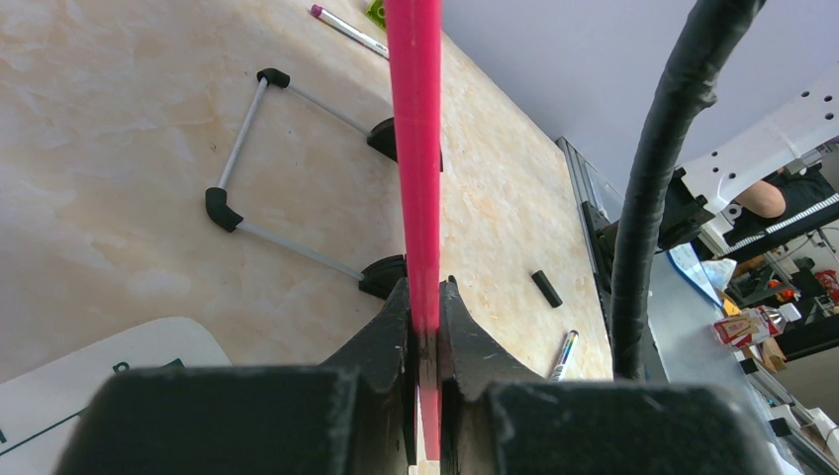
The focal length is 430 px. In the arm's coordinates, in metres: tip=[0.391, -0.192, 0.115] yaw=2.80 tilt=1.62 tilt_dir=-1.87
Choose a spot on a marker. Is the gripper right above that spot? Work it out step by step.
Marker: pixel (347, 29)
Spot straight below the gripper: (298, 392)
Error right in the image ~ -0.036 m, ignoring height (the point only appears right of the landing spot because of the viewpoint)
Error up in the image ~ 0.386 m
Image right, in the arm's axes = (cos(yaw), sin(yaw)) = (cos(2.80), sin(2.80)) = (-0.942, 0.335)
Image up, in the arm's axes = (-sin(yaw), cos(yaw)) = (-0.335, -0.942)
Move = error right * image right + error up * image up = -0.036 * (-0.942, 0.335) + 0.386 * (-0.335, -0.942) = (-0.095, -0.376) m
Target = tip + move = (0.391, -0.192) + (-0.095, -0.376) = (0.296, -0.568) m
Length of the move = sqrt((-0.095)**2 + (-0.376)**2) = 0.388 m
Lined up (within 0.02 m)? 0.388 >= 0.02, so no
